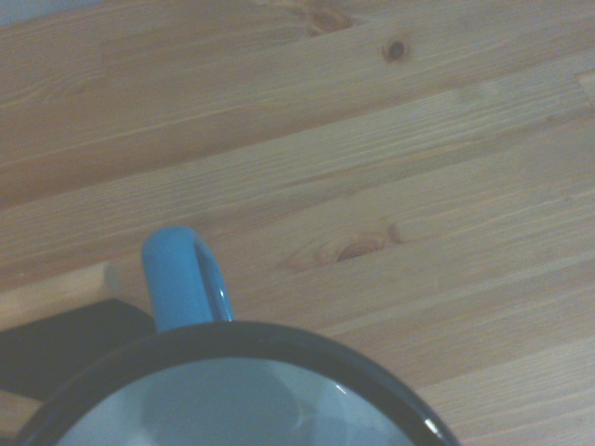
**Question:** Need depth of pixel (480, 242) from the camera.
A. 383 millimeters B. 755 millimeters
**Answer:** A.

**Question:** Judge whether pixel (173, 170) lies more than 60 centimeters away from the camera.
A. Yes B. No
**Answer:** B.

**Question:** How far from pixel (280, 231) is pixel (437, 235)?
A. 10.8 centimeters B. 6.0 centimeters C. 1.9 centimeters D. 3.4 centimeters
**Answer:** A.

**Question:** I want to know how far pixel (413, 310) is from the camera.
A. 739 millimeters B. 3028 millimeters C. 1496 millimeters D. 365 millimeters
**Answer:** D.

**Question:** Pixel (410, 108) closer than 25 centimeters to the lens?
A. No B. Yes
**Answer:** A.

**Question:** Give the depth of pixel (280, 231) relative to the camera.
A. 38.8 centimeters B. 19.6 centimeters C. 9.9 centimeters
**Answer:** A.

